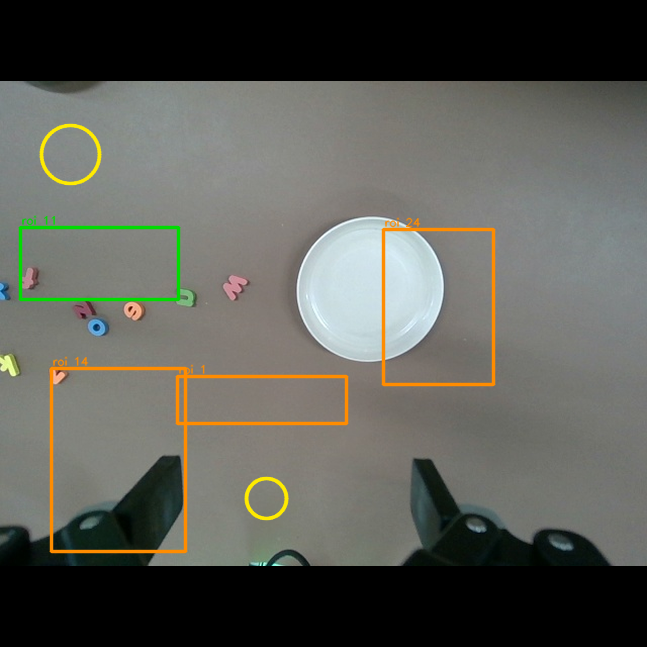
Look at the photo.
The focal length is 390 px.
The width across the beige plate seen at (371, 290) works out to 19.9 centimeters.
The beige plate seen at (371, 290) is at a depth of 54.8 centimeters.
